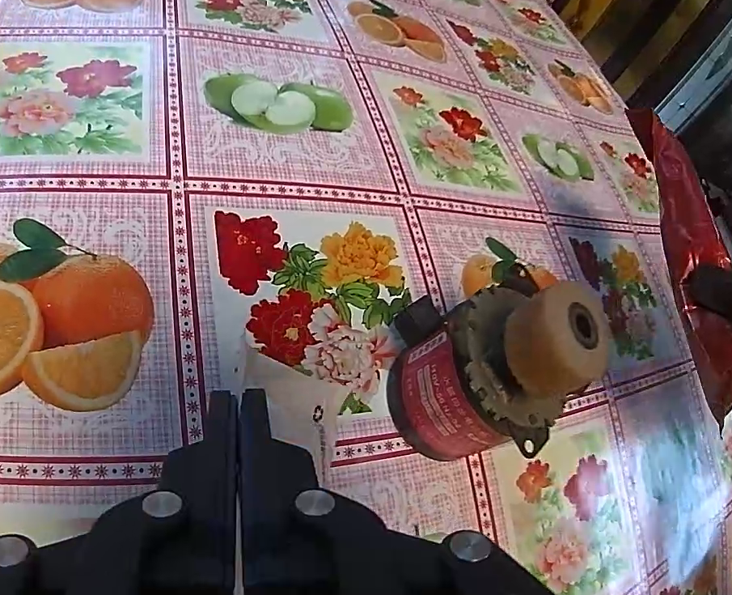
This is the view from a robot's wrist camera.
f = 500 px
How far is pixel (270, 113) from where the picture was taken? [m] Around 0.256 m.
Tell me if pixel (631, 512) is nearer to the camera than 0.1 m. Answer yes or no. no
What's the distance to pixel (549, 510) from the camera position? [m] Estimated at 0.226 m.
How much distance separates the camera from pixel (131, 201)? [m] I'd estimate 0.196 m.
